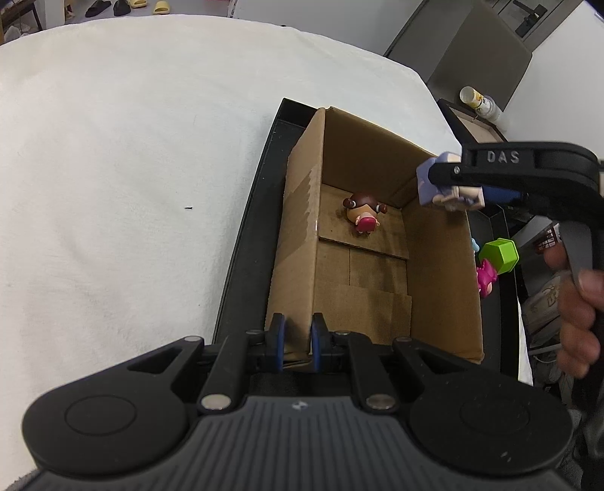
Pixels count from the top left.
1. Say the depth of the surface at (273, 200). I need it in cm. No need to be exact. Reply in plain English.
The distance from the camera to the surface at (273, 200) is 28 cm.
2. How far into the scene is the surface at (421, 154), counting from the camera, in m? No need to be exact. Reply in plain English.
The depth of the surface at (421, 154) is 0.24 m.
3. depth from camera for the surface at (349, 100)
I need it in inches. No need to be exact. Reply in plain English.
The range from the camera to the surface at (349, 100) is 16 in.
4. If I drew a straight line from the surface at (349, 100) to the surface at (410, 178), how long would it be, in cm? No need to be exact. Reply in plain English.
The 3D distance between the surface at (349, 100) and the surface at (410, 178) comes to 23 cm.
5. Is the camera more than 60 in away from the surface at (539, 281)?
no
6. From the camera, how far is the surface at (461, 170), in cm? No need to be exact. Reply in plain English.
The camera is separated from the surface at (461, 170) by 16 cm.
